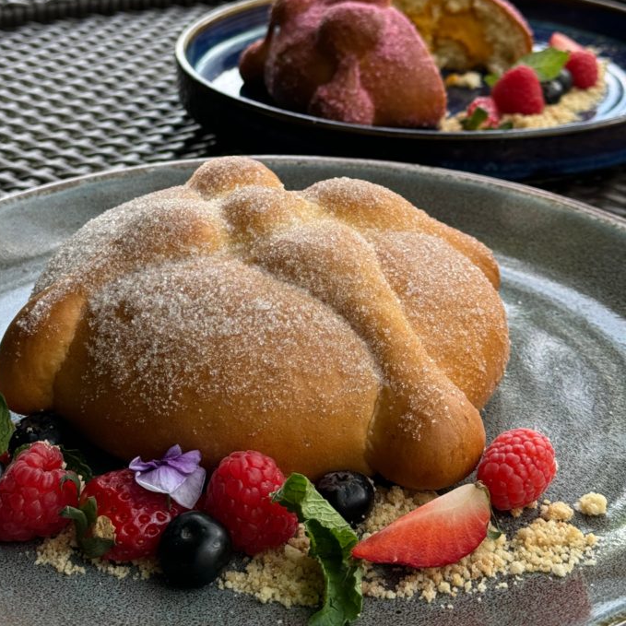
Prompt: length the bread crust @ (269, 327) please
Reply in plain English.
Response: 0.111 m or so.

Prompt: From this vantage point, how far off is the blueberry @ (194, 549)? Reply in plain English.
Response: Maybe 0.359 m.

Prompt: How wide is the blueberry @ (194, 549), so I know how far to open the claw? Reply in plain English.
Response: 0.016 m

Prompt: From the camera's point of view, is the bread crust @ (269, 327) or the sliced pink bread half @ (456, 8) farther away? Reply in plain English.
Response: I think the sliced pink bread half.

